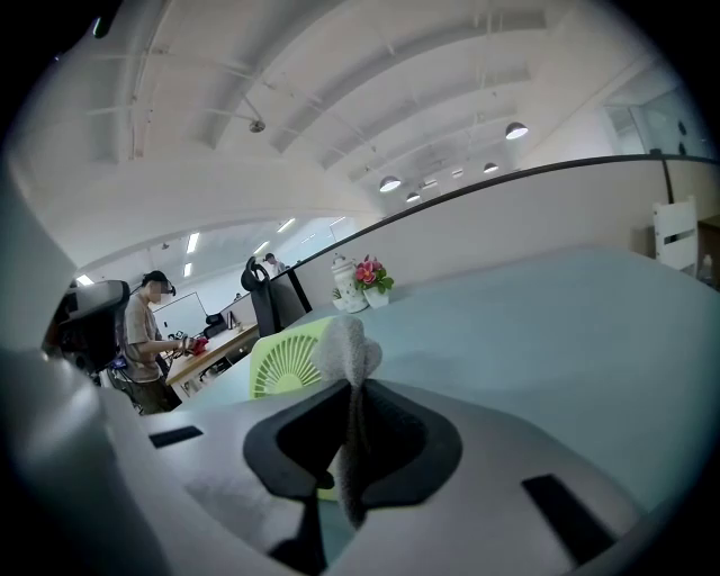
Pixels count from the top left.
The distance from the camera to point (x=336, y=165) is 151 inches.
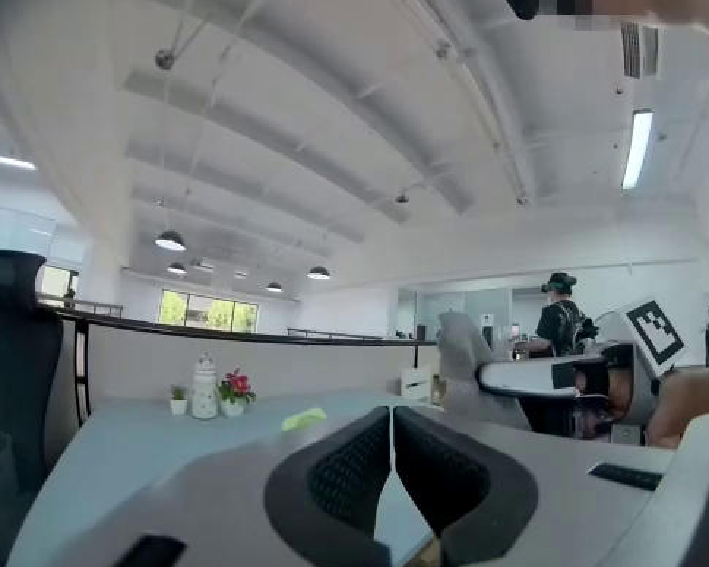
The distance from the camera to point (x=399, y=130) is 105 inches.
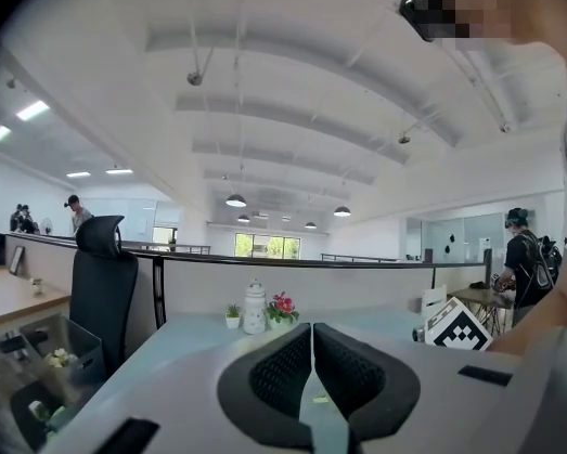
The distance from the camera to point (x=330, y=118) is 119 inches.
